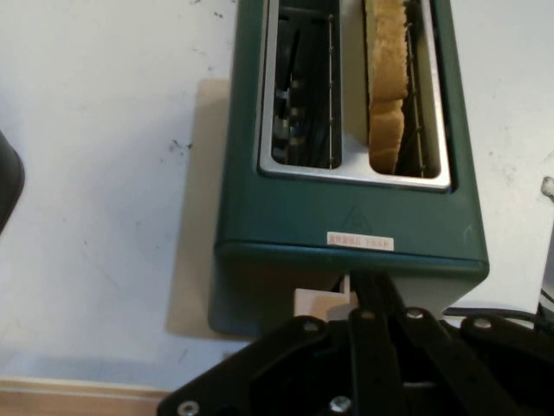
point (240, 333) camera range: 34.7 cm
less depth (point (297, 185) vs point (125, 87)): point (297, 185)
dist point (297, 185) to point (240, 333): 14.7 cm
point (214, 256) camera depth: 23.2 cm
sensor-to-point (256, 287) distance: 25.5 cm
